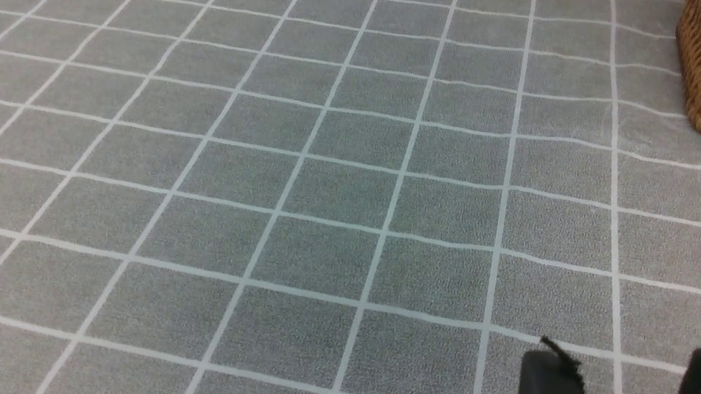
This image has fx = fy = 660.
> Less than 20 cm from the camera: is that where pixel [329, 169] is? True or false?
False
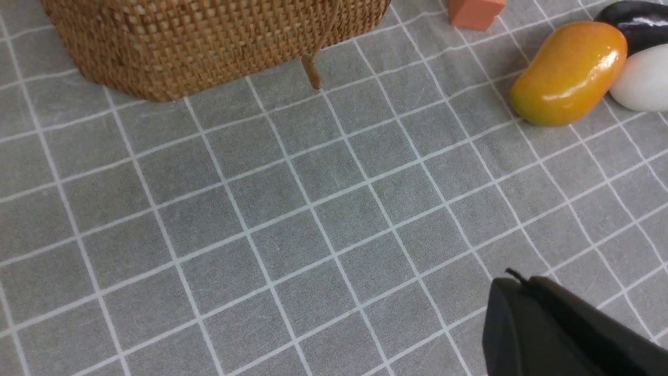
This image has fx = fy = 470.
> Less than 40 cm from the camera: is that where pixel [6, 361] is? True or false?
True
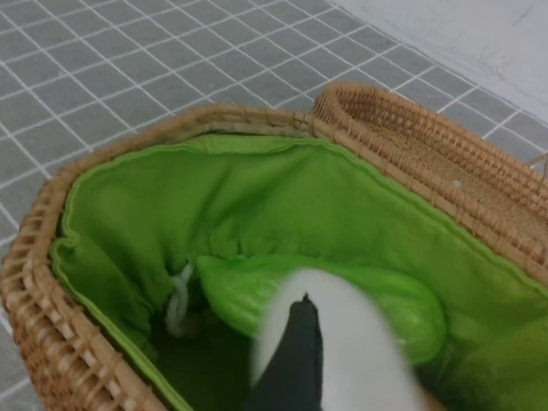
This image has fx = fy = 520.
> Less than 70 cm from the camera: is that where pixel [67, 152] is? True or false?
True
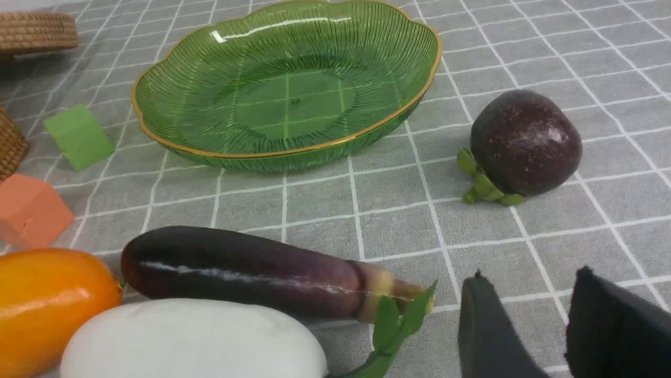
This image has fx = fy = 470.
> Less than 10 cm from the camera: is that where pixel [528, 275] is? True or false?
False
